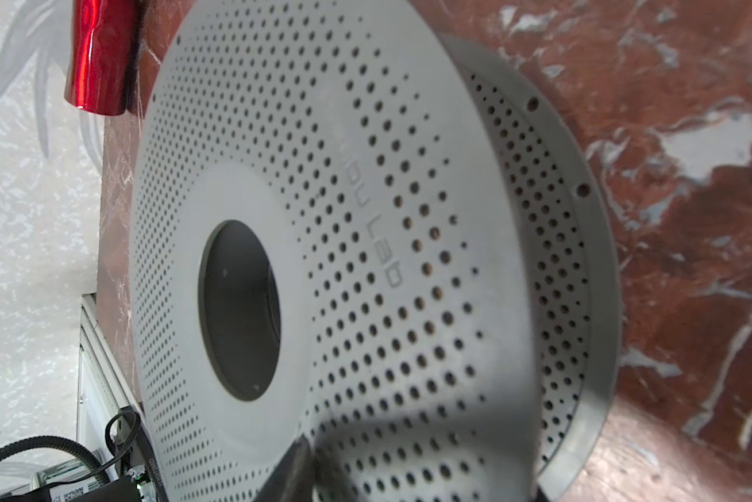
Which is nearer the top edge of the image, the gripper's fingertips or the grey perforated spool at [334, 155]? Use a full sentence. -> The grey perforated spool at [334, 155] is closer to the top edge than the gripper's fingertips.
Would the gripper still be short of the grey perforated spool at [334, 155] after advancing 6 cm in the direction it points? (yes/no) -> no
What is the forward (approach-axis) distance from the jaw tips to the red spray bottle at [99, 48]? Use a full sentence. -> Along the tool axis, the red spray bottle at [99, 48] sits beyond the tool tip by 31.7 cm.
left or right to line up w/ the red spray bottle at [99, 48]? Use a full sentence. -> To line up with the red spray bottle at [99, 48], the gripper must shift left.
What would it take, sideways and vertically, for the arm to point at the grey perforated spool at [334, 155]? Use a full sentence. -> The gripper is lined up with the grey perforated spool at [334, 155] once it moves 1.2 cm to the left and 6.3 cm up.
